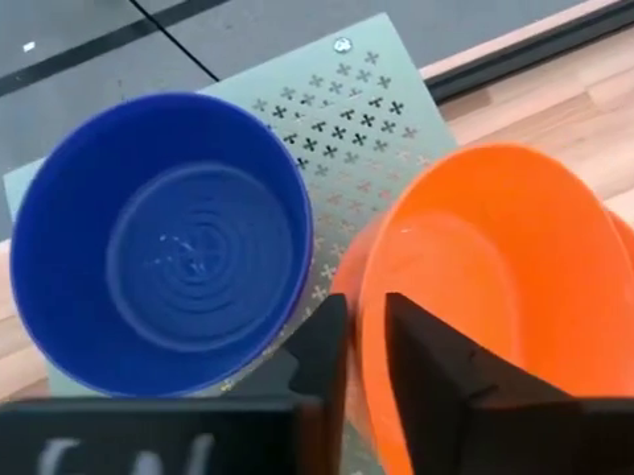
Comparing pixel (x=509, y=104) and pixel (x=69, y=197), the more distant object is pixel (x=509, y=104).
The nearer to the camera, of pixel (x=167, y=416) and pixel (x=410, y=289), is pixel (x=167, y=416).
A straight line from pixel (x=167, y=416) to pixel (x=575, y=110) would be 423 mm long.
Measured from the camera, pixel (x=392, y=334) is 90 mm away.
